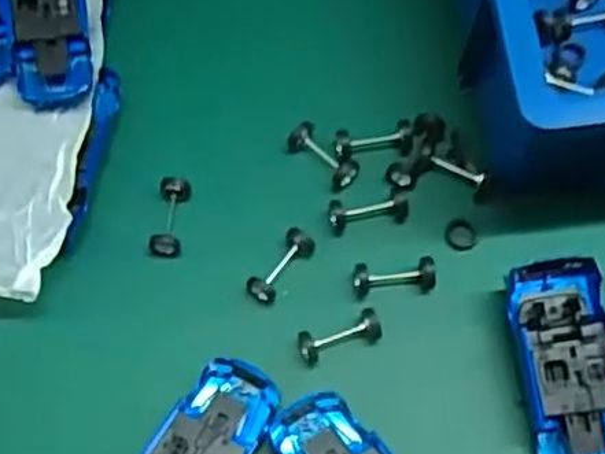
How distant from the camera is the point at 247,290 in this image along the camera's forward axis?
52.4 cm

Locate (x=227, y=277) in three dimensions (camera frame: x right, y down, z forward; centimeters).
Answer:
(-4.9, 3.3, 52.8)

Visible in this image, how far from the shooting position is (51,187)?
0.520m

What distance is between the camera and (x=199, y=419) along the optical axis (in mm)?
465

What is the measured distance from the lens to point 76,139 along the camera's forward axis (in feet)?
1.765

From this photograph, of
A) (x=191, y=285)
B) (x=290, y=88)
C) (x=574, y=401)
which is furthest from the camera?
(x=290, y=88)

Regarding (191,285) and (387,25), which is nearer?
(191,285)

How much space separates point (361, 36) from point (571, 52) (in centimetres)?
14.2

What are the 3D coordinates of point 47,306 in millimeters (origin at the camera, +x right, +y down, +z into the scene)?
(-166, 51, 519)

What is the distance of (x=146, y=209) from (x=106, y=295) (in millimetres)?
62

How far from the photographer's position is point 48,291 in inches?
20.42

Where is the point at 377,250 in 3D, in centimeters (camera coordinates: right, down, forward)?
(4.7, 1.6, 54.1)

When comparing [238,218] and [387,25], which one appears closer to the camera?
[238,218]

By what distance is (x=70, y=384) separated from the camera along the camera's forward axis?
1.683 feet

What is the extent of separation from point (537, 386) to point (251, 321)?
0.560 feet

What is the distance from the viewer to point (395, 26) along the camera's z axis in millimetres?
636

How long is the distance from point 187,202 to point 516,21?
0.220 metres

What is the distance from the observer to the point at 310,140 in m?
0.569

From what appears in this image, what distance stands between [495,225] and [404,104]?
105mm

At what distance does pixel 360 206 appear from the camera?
1.803 ft

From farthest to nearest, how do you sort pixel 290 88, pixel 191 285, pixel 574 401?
1. pixel 290 88
2. pixel 191 285
3. pixel 574 401

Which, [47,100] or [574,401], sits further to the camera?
[47,100]

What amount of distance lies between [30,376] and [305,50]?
0.303 meters
